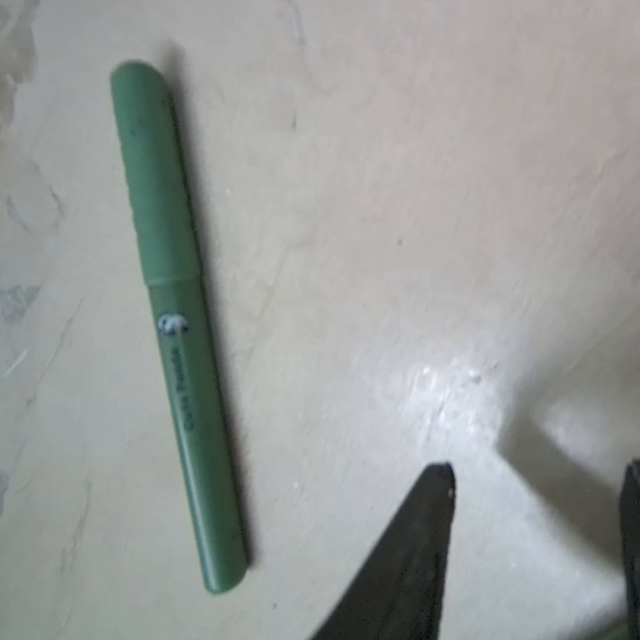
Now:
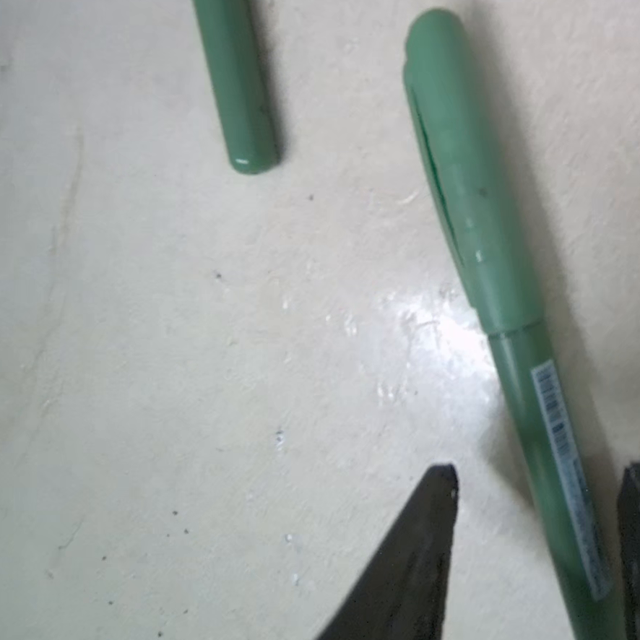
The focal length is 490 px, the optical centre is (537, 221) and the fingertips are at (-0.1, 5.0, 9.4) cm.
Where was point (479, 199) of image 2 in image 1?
out of view
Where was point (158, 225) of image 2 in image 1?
[149, 580]
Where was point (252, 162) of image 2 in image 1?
[223, 586]
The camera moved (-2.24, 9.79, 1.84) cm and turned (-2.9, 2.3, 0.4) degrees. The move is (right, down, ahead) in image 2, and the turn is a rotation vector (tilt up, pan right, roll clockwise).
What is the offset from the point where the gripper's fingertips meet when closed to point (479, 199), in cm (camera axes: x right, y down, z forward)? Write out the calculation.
Match in image 1: out of view, so can't triangulate
Depth ≈ 9.0 cm
Right of the camera = (x - centre x) × depth / focal length = (479 - 537) × 9.0 / 490 = -1.1 cm
Down from the camera = (y - centre y) × depth / focal length = (199 - 221) × 9.0 / 490 = -0.4 cm
Offset = (right, down, depth) - fingertips = (-1.1, -0.4, 9.0) - (-0.1, 5.0, 9.4) = (-1.0, -5.4, -0.4) cm
Between the fingers? no
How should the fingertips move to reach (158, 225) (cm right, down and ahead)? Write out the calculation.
Match in image 1: (149, 580)
Lens distortion: small
With the camera's turn undone = (149, 580) rotated by (2.9, -2.3, -0.4) degrees = (133, 557)
Parallax in y = 557 - 225 = 332 px
Pixels from centre = 557 - 221 = 336 px
Depth = (focal length × move down - pixels from centre × move ahead) / parallax = (490 × 9.79 - 336 × 1.84) / 332 = (4797.1 - 618.24) / 332 = 4178.86 / 332 = 12.6 cm
Right of the camera = (x - centre x) × depth / focal length = (158 - 537) × 12.6 / 490 = -9.7 cm
Down from the camera = (y - centre y) × depth / focal length = (225 - 221) × 12.6 / 490 = 0.1 cm
Offset = (right, down, depth) - fingertips = (-9.7, 0.1, 12.6) - (-0.1, 5.0, 9.4) = (-9.6, -4.9, 3.2) cm
Between the fingers? no
